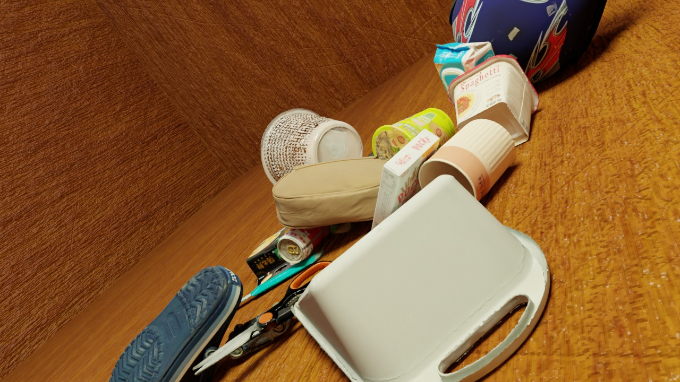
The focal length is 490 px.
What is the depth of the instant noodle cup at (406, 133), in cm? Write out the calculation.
Endpoints: (371, 145), (452, 121)
Actual size ≈ 15.0 cm
Size in the image = √((452 - 371)² + (145 - 121)²) = 84 px
Distance from the camera = focal length × actual size / size in the image = 490 × 15.0 / 84 = 87.5 cm
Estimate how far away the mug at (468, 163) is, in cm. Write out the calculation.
Endpoints: (422, 188), (495, 121)
Actual size ≈ 12.8 cm
Size in the image = √((495 - 422)² + (188 - 121)²) = 99 px
Distance from the camera = focal length × actual size / size in the image = 490 × 12.8 / 99 = 63.4 cm
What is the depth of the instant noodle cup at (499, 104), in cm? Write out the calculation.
Endpoints: (448, 97), (538, 98)
Actual size ≈ 13.5 cm
Size in the image = √((538 - 448)² + (98 - 97)²) = 90 px
Distance from the camera = focal length × actual size / size in the image = 490 × 13.5 / 90 = 73.5 cm
